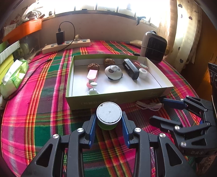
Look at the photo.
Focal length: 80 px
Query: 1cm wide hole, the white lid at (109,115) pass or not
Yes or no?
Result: No.
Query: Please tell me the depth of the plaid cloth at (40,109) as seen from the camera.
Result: About 12.3cm.
